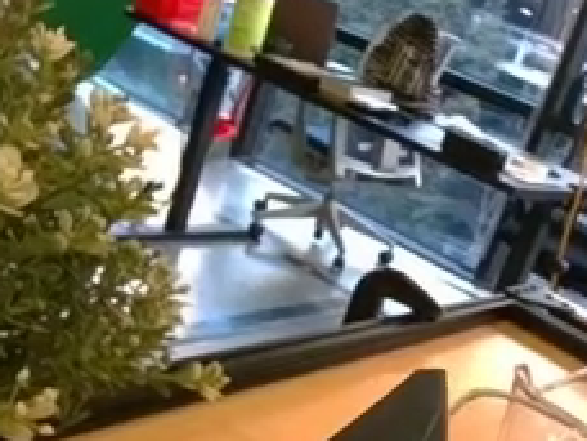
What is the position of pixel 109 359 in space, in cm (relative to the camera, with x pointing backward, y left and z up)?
(-26.0, 5.3, -4.2)

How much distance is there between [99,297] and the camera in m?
0.267

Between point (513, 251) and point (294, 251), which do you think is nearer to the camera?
point (513, 251)

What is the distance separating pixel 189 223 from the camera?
3614mm

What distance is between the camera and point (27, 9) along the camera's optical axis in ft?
0.823

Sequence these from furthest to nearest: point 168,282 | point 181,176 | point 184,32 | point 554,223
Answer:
1. point 181,176
2. point 184,32
3. point 554,223
4. point 168,282

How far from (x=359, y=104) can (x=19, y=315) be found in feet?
7.277

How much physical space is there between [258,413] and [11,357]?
29.1cm

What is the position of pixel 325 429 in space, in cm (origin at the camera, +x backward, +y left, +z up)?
(-51.8, -2.1, -13.0)

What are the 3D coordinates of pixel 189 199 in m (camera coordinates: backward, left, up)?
(-3.480, 0.396, 0.077)

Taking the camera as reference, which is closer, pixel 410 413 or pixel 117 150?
pixel 410 413

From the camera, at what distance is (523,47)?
3.791m

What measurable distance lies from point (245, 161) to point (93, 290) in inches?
166.42

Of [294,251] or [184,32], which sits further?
[294,251]

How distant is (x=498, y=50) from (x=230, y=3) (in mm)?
1607

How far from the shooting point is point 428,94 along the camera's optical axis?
2815mm

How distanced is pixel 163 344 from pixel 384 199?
389.5 cm

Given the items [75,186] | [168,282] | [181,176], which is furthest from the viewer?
[181,176]

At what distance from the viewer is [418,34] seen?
9.354 ft

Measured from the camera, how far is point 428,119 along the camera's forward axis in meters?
2.541

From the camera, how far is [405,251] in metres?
4.078

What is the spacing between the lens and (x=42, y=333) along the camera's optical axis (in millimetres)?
245

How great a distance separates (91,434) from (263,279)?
2.896 meters
